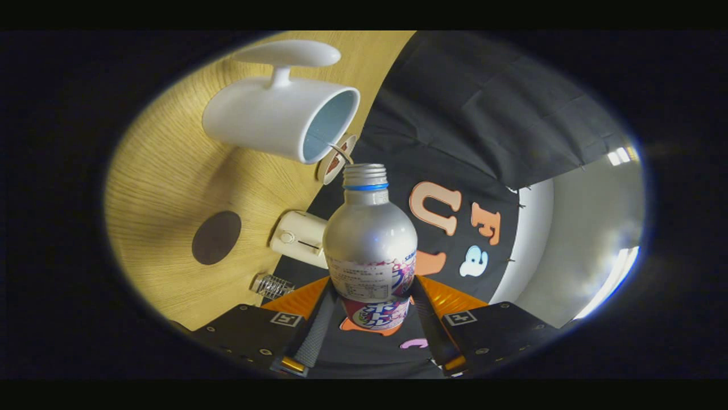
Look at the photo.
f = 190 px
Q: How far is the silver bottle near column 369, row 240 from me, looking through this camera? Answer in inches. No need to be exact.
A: 4
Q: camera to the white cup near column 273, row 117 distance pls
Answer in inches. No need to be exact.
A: 3
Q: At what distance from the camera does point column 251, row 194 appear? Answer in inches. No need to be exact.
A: 10
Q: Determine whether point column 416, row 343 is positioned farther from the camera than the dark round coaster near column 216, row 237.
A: Yep.
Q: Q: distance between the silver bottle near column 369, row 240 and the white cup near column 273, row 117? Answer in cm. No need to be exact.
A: 10
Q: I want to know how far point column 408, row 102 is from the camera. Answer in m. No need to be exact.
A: 0.65
